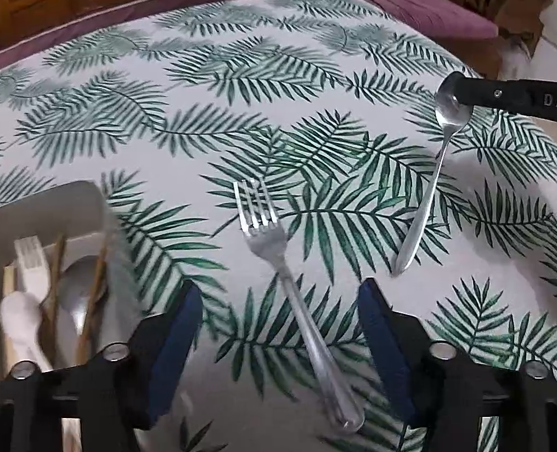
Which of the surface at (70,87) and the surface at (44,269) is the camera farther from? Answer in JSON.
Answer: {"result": "surface at (70,87)"}
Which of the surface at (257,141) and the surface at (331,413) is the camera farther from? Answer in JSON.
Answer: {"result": "surface at (257,141)"}
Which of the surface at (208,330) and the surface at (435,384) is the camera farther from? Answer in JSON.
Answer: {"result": "surface at (208,330)"}
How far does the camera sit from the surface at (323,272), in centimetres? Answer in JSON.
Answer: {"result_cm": 22.0}
